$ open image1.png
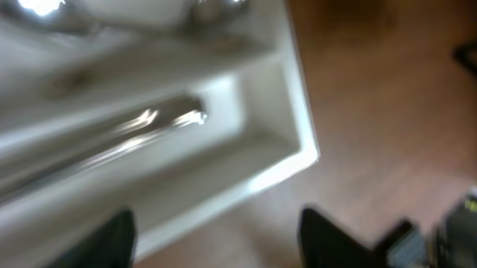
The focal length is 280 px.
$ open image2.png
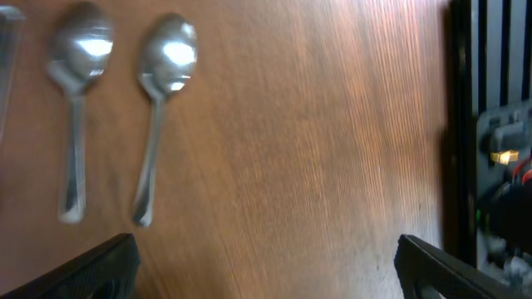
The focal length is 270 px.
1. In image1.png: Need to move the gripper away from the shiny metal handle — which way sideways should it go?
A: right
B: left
A: right
